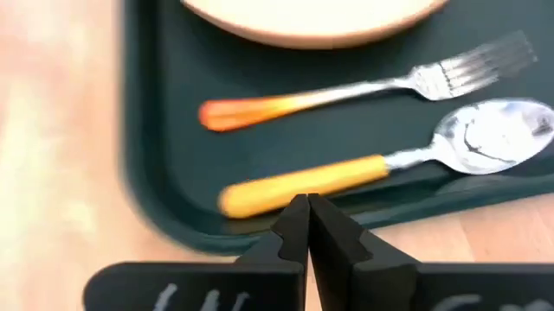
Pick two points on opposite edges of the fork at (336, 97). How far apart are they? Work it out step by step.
Real size ~ 21.1 cm
Edge pixels: (206, 127), (533, 53)
Size in the image = sqrt((533 - 206)**2 + (127 - 53)**2) = 335 px
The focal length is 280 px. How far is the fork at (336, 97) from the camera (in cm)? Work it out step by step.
Distance = focal length * real size / size in the image = 280 * 21.1 / 335 = 17.6 cm
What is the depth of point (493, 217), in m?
0.148
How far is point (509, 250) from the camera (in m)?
0.143
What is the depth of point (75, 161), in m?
0.169
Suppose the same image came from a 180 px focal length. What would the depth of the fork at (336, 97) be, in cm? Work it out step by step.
Distance = focal length * real size / size in the image = 180 * 21.1 / 335 = 11.3 cm
